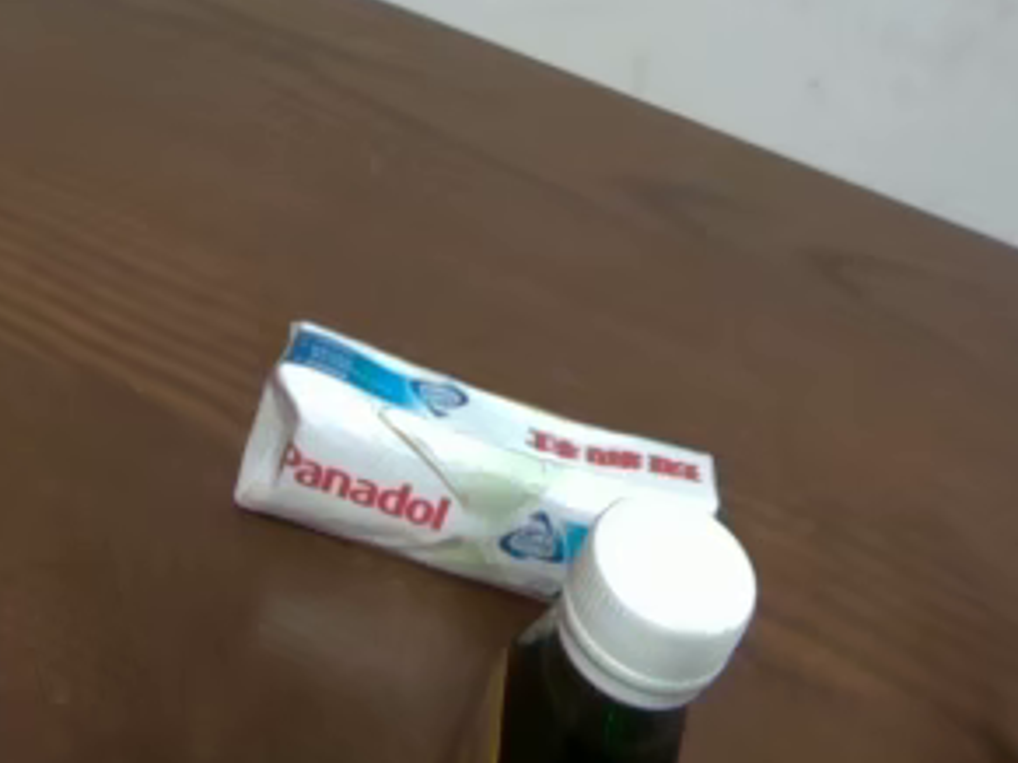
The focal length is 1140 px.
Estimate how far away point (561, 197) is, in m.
0.517
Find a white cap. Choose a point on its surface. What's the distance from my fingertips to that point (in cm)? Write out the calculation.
Where the fingertips would meet: pixel (480, 619), depth ~ 9.5 cm
White cap: pixel (659, 600), depth ~ 18.3 cm
Forward = object depth - fingertip depth = 18.3 - 9.5 = 8.8 cm
Right of the fingertips ~ 2.8 cm
Down from the fingertips ~ 2.8 cm
Distance = sqrt(forward**2 + right**2 + down**2) = sqrt(8.8**2 + 2.8**2 + 2.8**2) = 9.6 cm
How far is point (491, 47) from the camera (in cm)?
63.6
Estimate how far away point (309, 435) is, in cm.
29.6
